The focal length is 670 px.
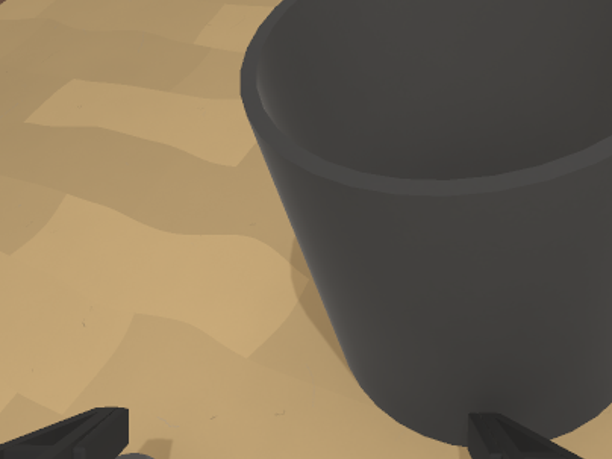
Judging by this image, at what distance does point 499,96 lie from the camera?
162mm

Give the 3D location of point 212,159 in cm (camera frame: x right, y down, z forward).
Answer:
(-3.2, -2.4, 23.7)

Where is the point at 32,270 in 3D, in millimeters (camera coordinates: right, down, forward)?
(-86, 13, 222)

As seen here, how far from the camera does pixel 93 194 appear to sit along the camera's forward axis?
0.240 metres

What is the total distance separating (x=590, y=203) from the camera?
0.295 ft

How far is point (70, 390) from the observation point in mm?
186

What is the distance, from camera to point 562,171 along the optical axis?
8.5 cm

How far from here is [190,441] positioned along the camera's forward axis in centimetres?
16.6

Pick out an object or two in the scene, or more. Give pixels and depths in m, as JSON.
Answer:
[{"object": "mug", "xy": [480, 100], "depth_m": 0.165}]

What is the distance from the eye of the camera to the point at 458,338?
0.113 meters

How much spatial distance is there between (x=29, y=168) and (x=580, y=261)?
218mm

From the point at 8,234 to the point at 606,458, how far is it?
198 mm

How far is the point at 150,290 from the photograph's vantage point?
203 millimetres
